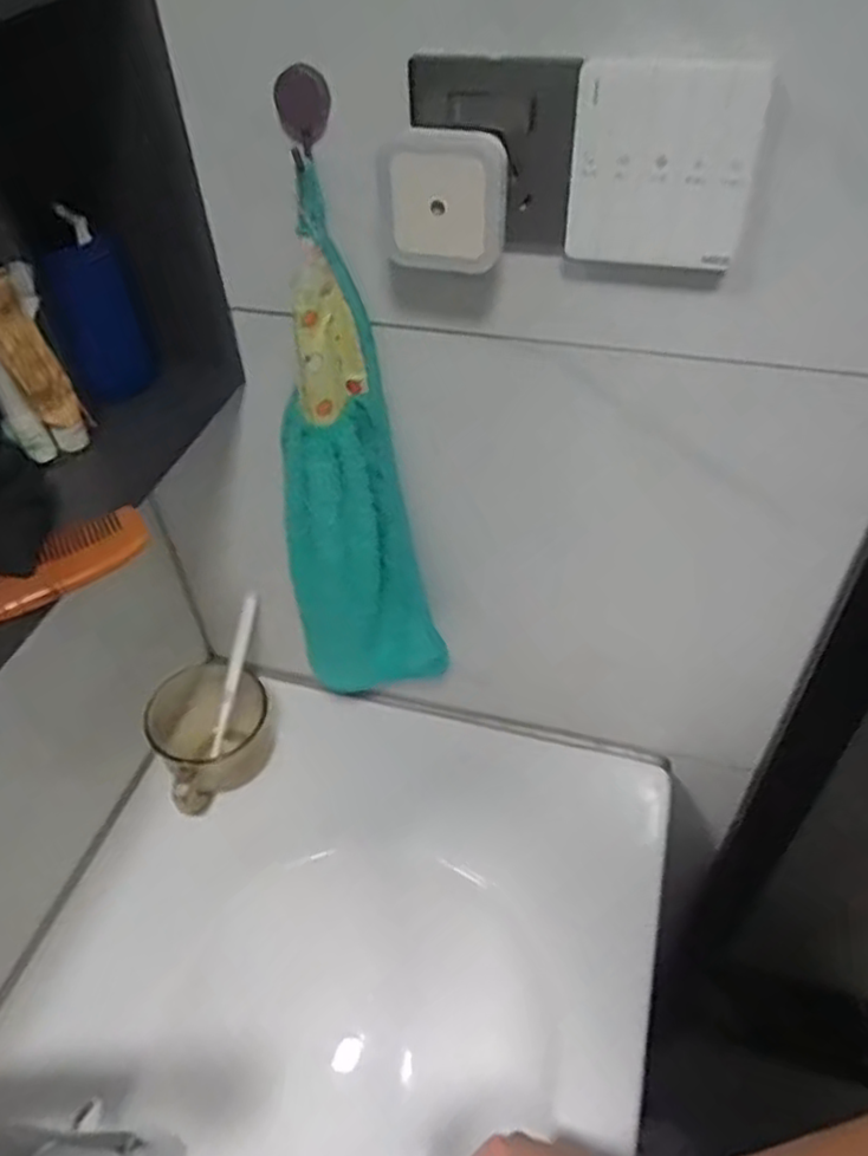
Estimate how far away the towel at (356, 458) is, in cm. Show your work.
Edges: (298, 154), (421, 681)
True size ~ 38.9 cm
Apparent size = sqrt((421 - 298)**2 + (681 - 154)**2) = 541 px
Focal length ~ 800 px
Distance = focal length * true size / apparent size = 800 * 38.9 / 541 = 57.5 cm
